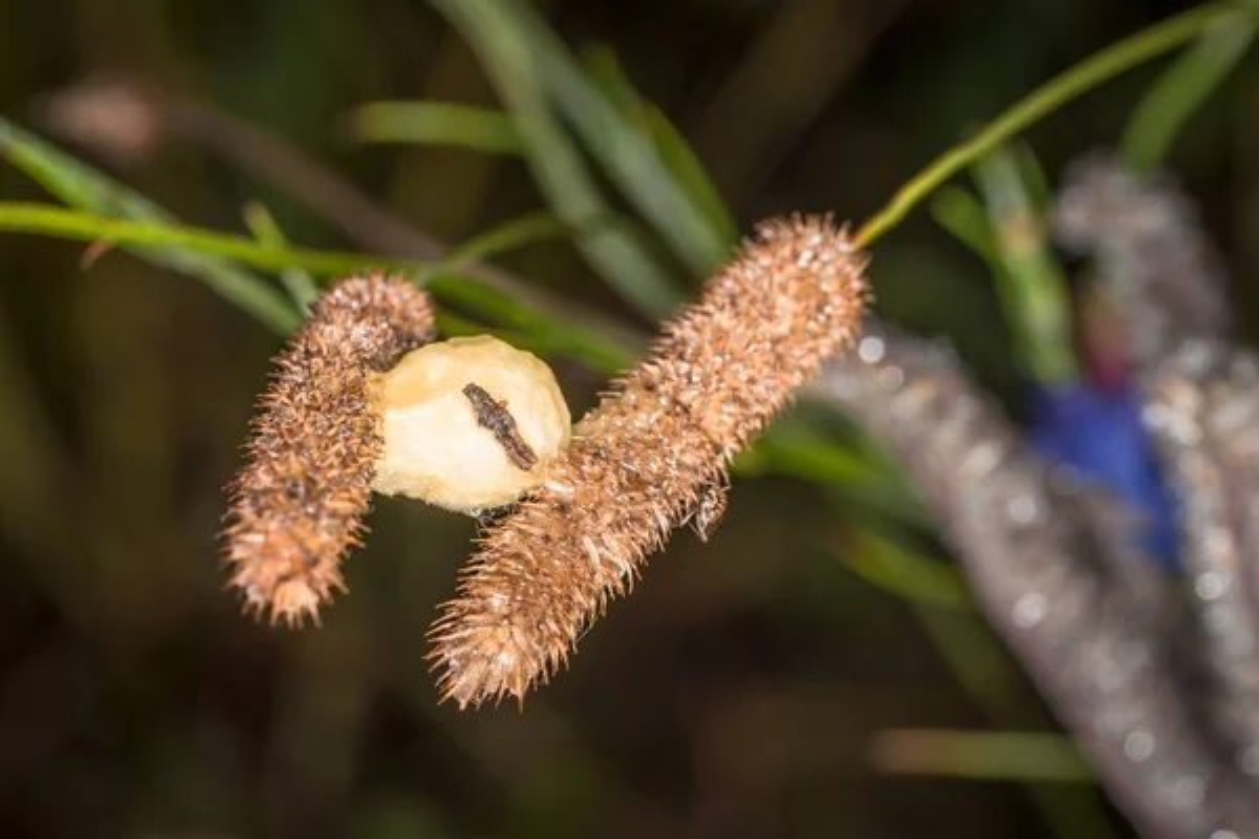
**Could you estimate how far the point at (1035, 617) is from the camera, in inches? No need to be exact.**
5 inches

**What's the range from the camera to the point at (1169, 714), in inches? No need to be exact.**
5 inches

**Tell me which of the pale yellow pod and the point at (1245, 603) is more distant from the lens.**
The point at (1245, 603)

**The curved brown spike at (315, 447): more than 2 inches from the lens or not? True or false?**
True

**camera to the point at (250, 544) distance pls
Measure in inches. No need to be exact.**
3 inches

